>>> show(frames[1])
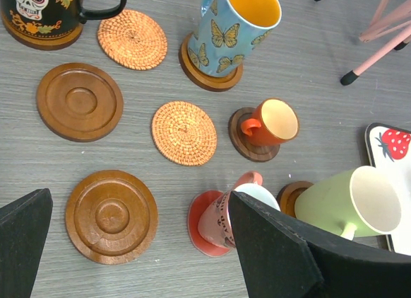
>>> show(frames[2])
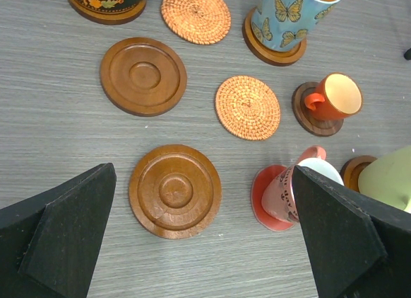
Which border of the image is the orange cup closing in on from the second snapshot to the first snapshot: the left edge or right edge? Left edge
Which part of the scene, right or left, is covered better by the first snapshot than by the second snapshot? Right
